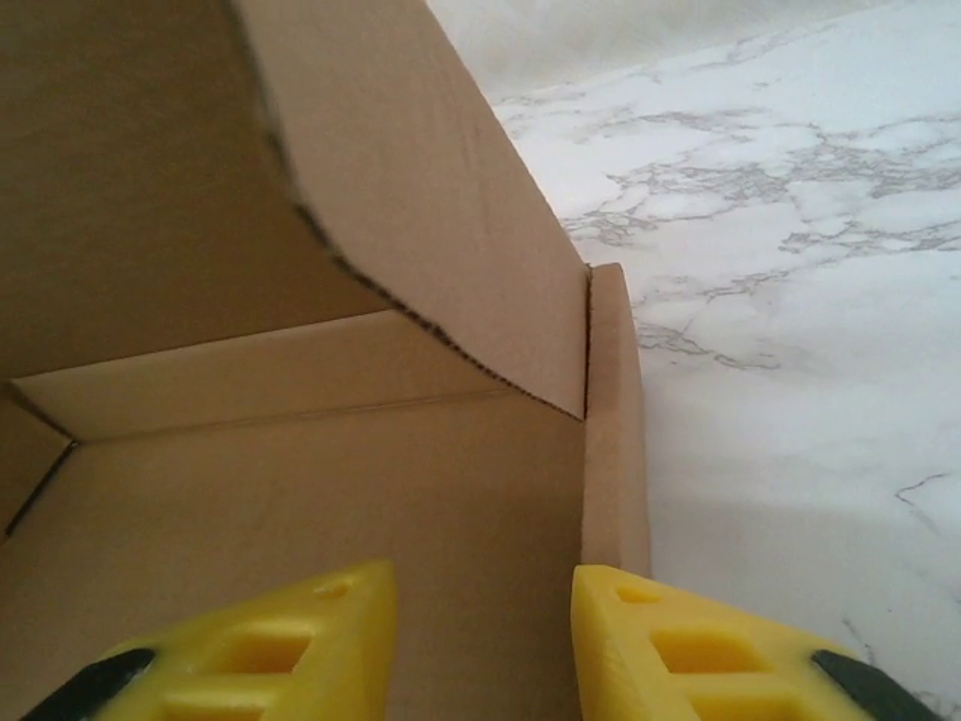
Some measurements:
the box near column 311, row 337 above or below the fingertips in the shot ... Above
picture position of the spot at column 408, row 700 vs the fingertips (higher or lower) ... Lower
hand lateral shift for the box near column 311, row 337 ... Left 2 inches
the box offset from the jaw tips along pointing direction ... 5 inches
